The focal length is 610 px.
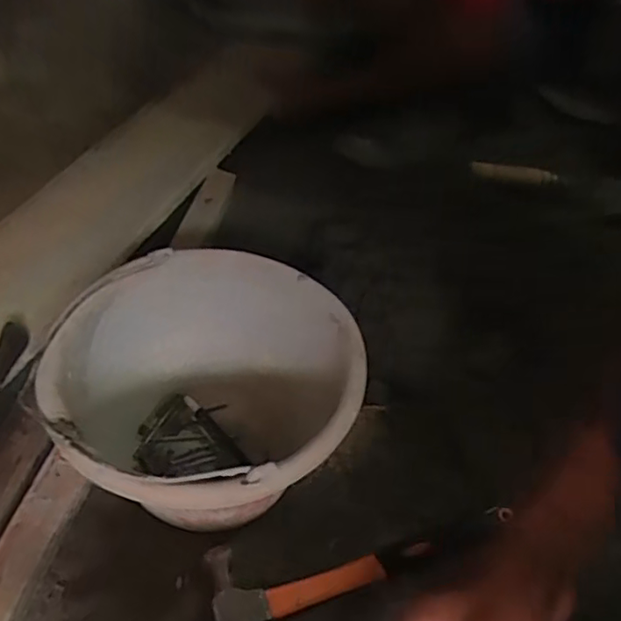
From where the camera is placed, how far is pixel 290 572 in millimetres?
520

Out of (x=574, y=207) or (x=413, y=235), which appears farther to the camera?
(x=574, y=207)

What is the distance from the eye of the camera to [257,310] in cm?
59.3

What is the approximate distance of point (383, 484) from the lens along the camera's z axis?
60.0 centimetres

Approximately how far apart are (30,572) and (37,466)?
0.316ft

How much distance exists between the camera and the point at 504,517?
561 mm

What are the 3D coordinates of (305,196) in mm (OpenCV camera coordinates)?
(-7, -170, 907)

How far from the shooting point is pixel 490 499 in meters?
0.605

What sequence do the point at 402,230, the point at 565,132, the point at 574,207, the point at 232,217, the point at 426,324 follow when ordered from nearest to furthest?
the point at 426,324 → the point at 402,230 → the point at 232,217 → the point at 574,207 → the point at 565,132

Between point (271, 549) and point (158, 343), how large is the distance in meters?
0.222

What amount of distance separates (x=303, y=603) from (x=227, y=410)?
21.6cm

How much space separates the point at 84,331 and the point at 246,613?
0.270 metres

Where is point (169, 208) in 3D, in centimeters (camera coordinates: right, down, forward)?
(-18.3, -13.3, 78.8)

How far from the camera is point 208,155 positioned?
2.729 feet

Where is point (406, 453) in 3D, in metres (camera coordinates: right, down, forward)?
(0.100, 0.149, 0.629)

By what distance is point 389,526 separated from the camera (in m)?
0.561

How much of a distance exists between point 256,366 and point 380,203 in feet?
1.055

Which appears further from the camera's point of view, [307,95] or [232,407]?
[307,95]

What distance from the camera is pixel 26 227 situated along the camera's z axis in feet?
2.392

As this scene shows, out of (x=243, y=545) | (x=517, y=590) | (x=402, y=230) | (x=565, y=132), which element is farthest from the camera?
(x=565, y=132)

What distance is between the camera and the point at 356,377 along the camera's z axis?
48.3 cm

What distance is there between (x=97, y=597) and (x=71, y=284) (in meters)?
0.329

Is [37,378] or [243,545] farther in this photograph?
[243,545]
